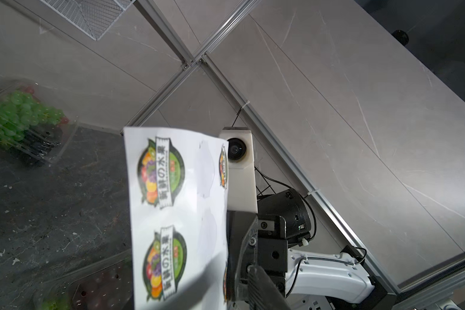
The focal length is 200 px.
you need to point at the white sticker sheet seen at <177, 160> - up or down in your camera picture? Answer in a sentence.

Going by the hand-eye camera, the hand must shift toward the white sticker sheet seen at <177, 160> up.

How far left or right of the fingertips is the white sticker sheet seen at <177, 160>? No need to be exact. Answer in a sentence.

To line the gripper up with the white sticker sheet seen at <177, 160>, it needs to move 1 cm left.

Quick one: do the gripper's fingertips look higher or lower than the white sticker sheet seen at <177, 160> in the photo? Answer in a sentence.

In the photo, the gripper's fingertips appear lower than the white sticker sheet seen at <177, 160>.

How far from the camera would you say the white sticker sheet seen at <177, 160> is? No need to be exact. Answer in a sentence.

The white sticker sheet seen at <177, 160> is at a depth of 7 cm.

